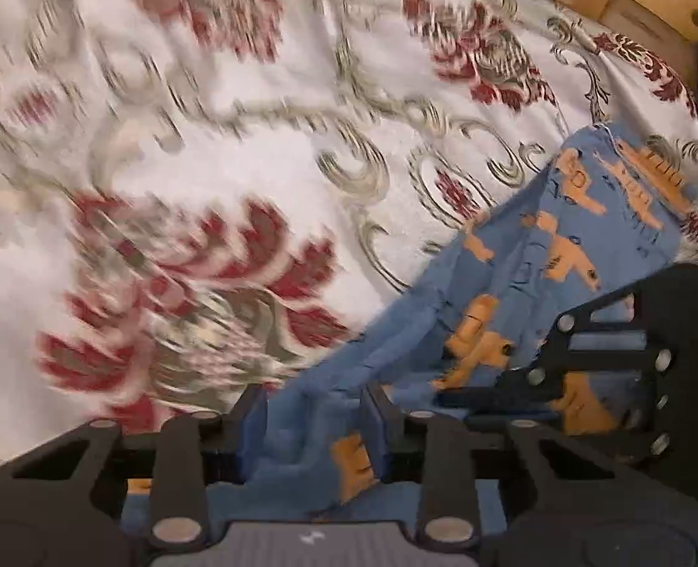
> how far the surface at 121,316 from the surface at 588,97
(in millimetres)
469
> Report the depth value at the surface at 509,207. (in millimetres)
304
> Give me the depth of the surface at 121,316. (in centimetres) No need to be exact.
20
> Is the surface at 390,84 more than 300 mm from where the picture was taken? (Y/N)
Y
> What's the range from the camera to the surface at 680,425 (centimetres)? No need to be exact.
17
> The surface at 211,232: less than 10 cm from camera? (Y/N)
N
